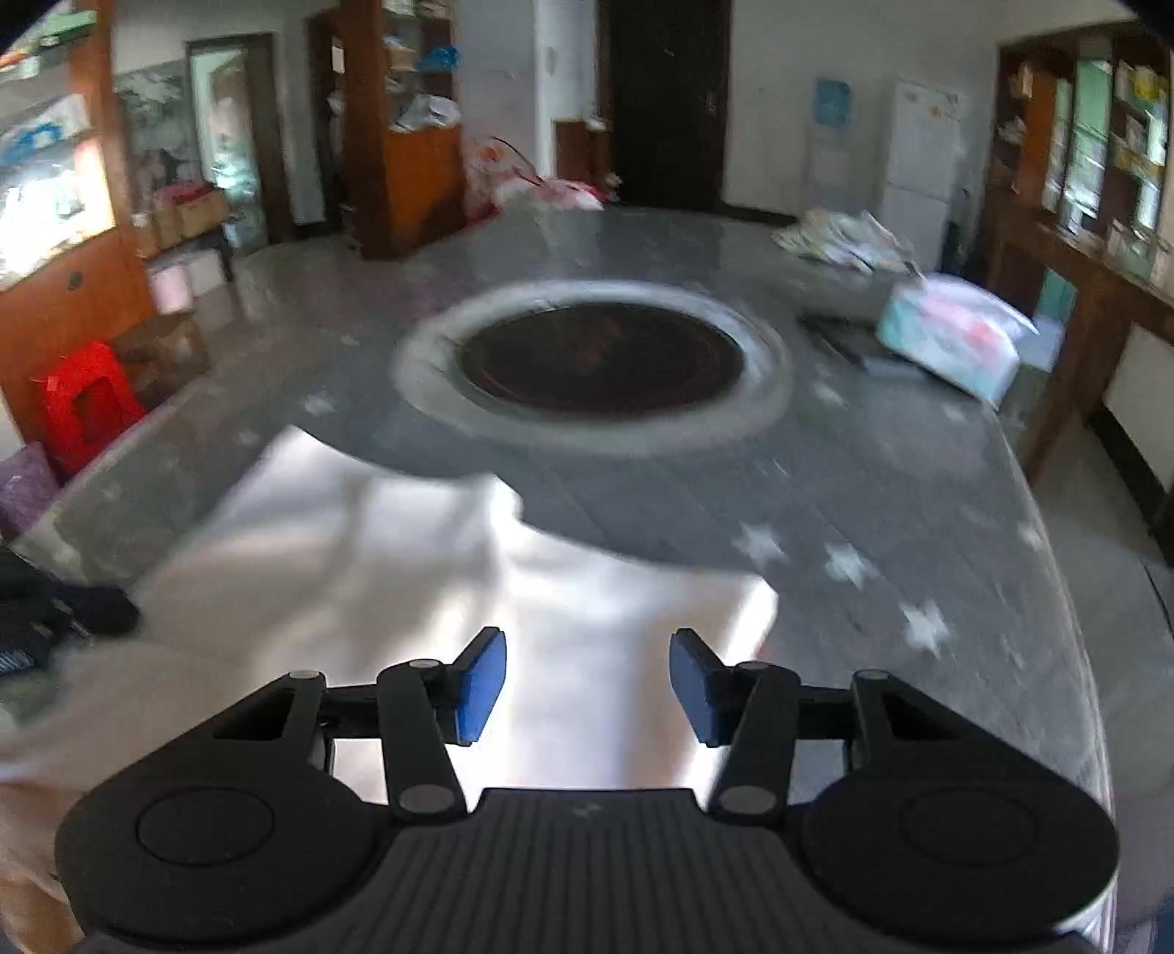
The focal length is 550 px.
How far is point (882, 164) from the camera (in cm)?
282.6
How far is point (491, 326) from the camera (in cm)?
45.9
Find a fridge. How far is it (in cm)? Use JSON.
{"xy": [923, 140], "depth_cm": 243.4}
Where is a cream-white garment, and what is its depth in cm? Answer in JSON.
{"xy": [336, 564], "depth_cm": 23.4}
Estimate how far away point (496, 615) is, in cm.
21.5
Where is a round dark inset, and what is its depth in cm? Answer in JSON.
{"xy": [596, 359], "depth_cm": 40.6}
